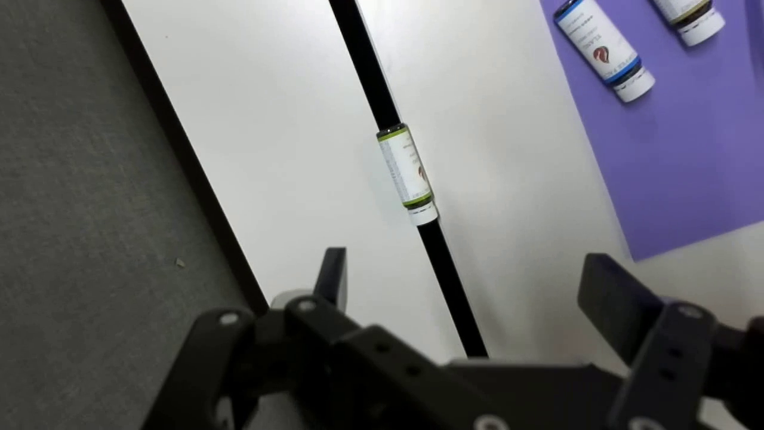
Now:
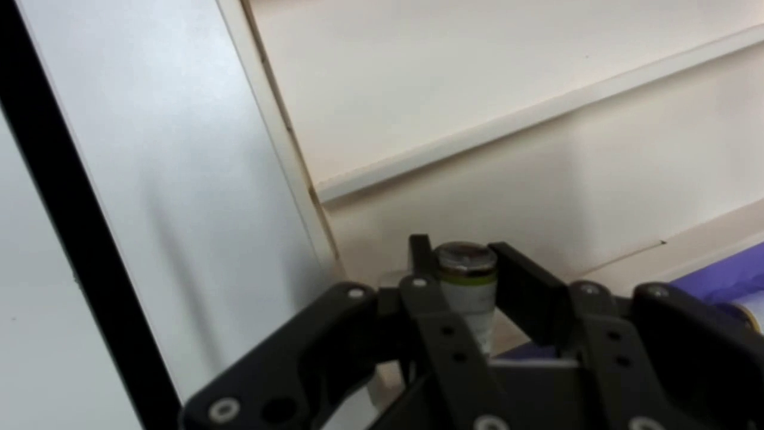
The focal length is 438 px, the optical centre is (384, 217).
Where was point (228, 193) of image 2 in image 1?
out of view
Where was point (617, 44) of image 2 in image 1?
out of view
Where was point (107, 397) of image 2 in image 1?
out of view
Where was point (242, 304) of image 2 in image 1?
out of view
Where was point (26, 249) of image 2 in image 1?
out of view
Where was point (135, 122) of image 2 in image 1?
out of view
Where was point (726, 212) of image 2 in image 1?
out of view
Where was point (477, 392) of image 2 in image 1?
on the gripper
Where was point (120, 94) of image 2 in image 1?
out of view
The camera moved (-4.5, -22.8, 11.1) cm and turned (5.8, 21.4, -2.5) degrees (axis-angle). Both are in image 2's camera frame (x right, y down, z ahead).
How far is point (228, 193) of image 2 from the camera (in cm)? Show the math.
Match in image 1: out of view, so can't triangulate
Depth ≈ 18.1 cm
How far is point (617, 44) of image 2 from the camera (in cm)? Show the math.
Match in image 1: out of view, so can't triangulate
Depth ≈ 19.9 cm
